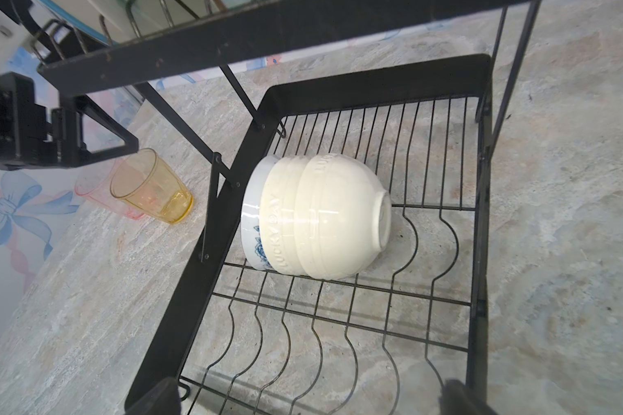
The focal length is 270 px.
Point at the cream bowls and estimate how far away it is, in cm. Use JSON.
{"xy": [322, 213], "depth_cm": 21.9}
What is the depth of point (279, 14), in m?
0.100
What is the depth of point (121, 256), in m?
0.467
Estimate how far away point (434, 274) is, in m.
0.277
